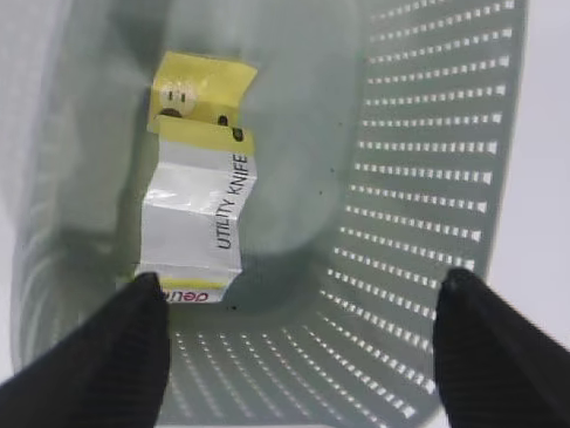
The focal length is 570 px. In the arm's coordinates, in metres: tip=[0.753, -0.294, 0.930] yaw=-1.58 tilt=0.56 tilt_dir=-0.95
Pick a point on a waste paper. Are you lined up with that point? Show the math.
Waste paper: pixel (200, 201)
Where the gripper would land: (163, 206)
Offset right in the image: about 0.014 m
Offset up in the image: about 0.001 m
Image right, in the arm's axes = (cos(yaw), sin(yaw)) = (cos(-1.58), sin(-1.58)) = (-0.009, -1.000)
Image up, in the arm's axes = (-sin(yaw), cos(yaw)) = (1.000, -0.009)
Move = offset right * image right + offset up * image up = 0.014 * (-0.009, -1.000) + 0.001 * (1.000, -0.009) = (0.001, -0.014) m
Goal = tip + move = (0.753, -0.294) + (0.001, -0.014) = (0.754, -0.308) m
Distance to move = sqrt(0.001^2 + (-0.014)^2) = 0.014 m
Lined up (within 0.02 m)? 0.014 < 0.02, so yes
